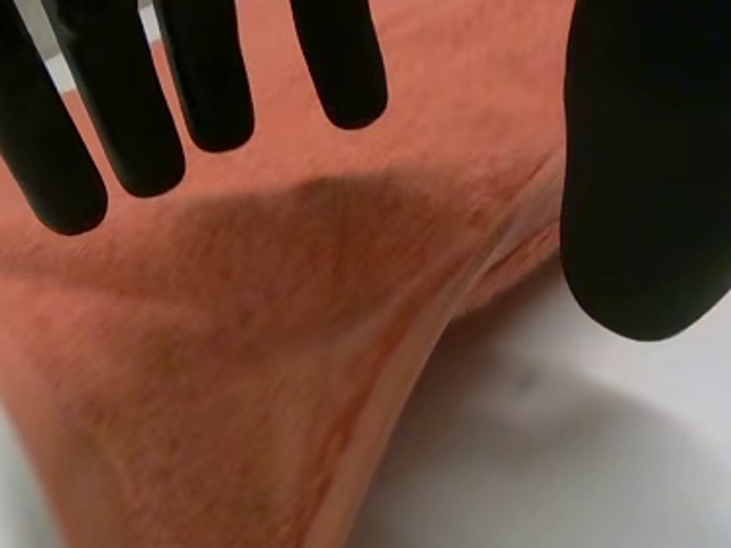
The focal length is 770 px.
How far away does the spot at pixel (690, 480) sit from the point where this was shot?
approximately 25.5 cm

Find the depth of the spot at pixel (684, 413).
approximately 27.3 cm

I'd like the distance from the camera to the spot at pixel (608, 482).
approximately 25.9 cm

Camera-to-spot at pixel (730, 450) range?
approximately 26.0 cm

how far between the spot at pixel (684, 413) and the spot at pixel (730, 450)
approximately 1.9 cm

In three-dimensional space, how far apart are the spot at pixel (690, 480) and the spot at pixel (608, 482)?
approximately 2.5 cm

